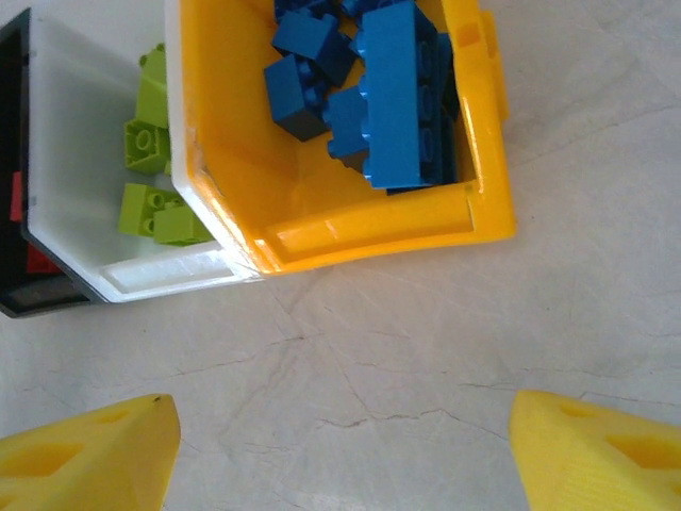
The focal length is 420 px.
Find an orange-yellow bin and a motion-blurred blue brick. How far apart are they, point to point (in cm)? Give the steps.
Orange-yellow bin: pixel (334, 220), depth ≈ 18.0 cm
Motion-blurred blue brick: pixel (296, 91), depth ≈ 20.8 cm
Offset in the image plane ≈ 7.0 cm
Depth offset = 20.8 − 18.0 = 2.8 cm
Straight-line distance = √(offset in the image plane² + depth offset²) = √(7.0² + 2.8²) = 7.5 cm
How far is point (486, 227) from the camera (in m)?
0.158
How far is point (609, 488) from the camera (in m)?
0.061
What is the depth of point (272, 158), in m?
0.223
